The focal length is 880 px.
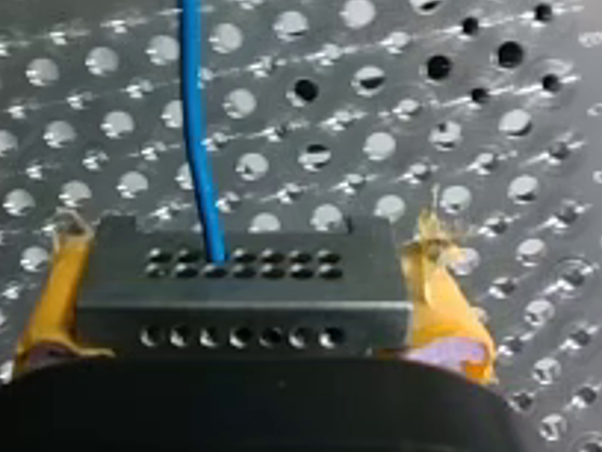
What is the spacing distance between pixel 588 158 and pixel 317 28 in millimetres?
89

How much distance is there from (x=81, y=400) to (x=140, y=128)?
0.202m

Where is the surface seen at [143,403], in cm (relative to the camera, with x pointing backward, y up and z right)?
(-8.2, -1.7, -1.5)

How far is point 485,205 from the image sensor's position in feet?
0.899

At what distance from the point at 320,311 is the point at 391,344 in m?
0.010

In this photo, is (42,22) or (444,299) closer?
(444,299)

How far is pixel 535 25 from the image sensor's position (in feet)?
0.843

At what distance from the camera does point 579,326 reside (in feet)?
0.926

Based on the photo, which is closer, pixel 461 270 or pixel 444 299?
pixel 444 299

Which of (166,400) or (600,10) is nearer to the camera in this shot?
(166,400)

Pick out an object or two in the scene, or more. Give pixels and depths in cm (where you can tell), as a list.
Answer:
- connector [237, 296]: 11.4 cm
- blue cable [193, 75]

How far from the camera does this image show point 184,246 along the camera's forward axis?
125mm

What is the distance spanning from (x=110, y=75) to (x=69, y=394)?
203 mm

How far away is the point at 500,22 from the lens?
257 millimetres

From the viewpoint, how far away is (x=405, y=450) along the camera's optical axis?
77mm

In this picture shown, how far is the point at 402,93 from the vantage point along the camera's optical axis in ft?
0.873

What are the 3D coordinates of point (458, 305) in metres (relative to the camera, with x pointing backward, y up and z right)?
(-0.122, -0.011, 0.021)

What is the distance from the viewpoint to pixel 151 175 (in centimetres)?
28.1
